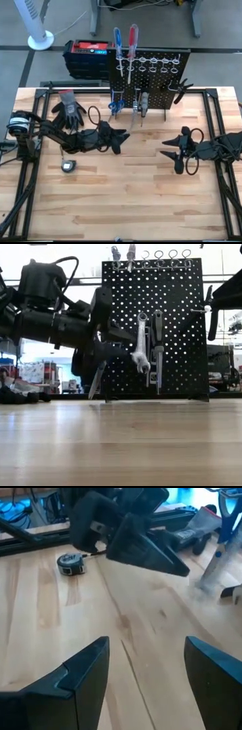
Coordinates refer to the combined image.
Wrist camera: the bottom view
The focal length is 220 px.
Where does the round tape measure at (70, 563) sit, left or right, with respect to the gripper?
left
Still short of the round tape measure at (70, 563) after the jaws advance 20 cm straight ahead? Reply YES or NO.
YES
